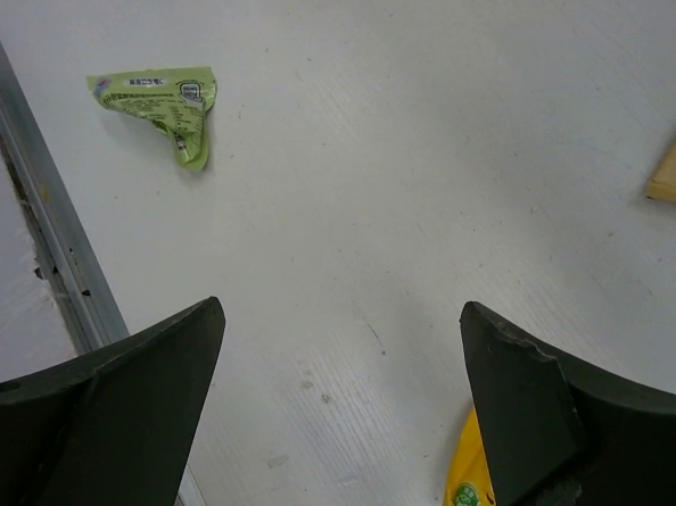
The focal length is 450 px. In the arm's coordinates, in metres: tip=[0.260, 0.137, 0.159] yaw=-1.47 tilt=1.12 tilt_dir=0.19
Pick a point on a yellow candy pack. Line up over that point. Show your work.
Yellow candy pack: pixel (469, 494)
Going straight down, the gripper lands at: (392, 337)
Error right in the picture ≈ 0.044 m
Error up in the picture ≈ -0.087 m
Picture right, in the arm's axes = (cos(yaw), sin(yaw)) = (cos(-1.47), sin(-1.47)) = (0.101, -0.995)
Picture up, in the arm's axes = (-sin(yaw), cos(yaw)) = (0.995, 0.101)
Move = error right × picture right + error up × picture up = 0.044 × (0.101, -0.995) + (-0.087) × (0.995, 0.101) = (-0.082, -0.053) m
Goal = tip + move = (0.260, 0.137) + (-0.082, -0.053) = (0.178, 0.084) m
Distance to move = √((-0.082)² + (-0.053)²) = 0.098 m
Lined up to begin with (within 0.02 m)? 0.098 ≥ 0.02, so no
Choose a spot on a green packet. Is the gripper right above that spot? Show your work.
Green packet: pixel (173, 97)
Going straight down, the gripper lands at: (392, 337)
Error right in the picture ≈ -0.159 m
Error up in the picture ≈ 0.176 m
Picture right, in the arm's axes = (cos(yaw), sin(yaw)) = (cos(-1.47), sin(-1.47)) = (0.101, -0.995)
Picture up, in the arm's axes = (-sin(yaw), cos(yaw)) = (0.995, 0.101)
Move = error right × picture right + error up × picture up = -0.159 × (0.101, -0.995) + 0.176 × (0.995, 0.101) = (0.159, 0.176) m
Goal = tip + move = (0.260, 0.137) + (0.159, 0.176) = (0.419, 0.313) m
Distance to move = √(0.159² + 0.176²) = 0.237 m
Lined up (within 0.02 m)? 0.237 ≥ 0.02, so no
